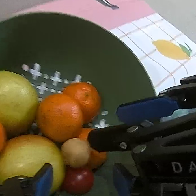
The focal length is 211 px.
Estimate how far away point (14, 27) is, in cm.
18.2
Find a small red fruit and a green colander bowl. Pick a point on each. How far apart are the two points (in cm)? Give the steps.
Small red fruit: at (77, 181), depth ≈ 17.0 cm
Green colander bowl: at (127, 53), depth ≈ 19.3 cm
Offset across the image ≈ 12.3 cm
Depth offset = 19.3 − 17.0 = 2.3 cm
Straight-line distance = √(offset across the image² + depth offset²) = √(12.3² + 2.3²) = 12.5 cm
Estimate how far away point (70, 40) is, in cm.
21.1
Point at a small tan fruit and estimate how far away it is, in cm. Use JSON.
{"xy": [76, 152], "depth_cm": 16.9}
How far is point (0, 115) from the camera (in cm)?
16.6
